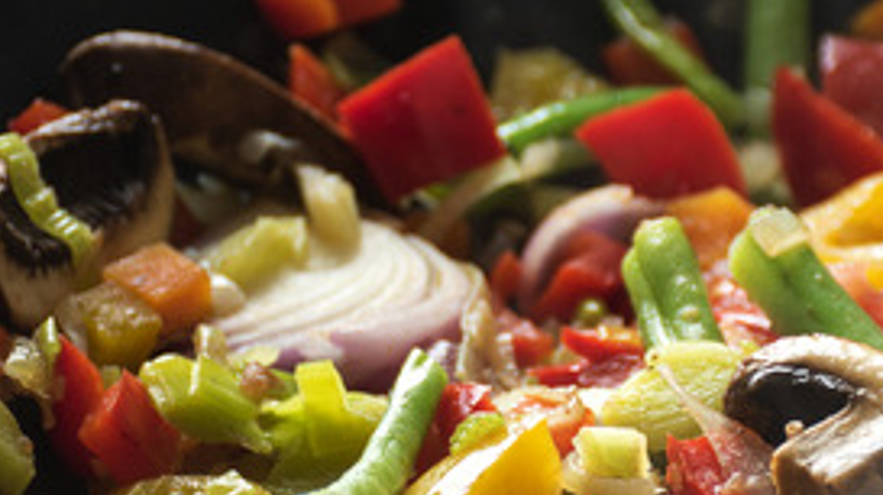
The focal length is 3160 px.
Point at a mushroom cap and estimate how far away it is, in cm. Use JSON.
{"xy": [211, 108], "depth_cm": 46.1}
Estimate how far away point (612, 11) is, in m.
0.519
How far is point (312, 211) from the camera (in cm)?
46.4
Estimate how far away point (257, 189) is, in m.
0.471
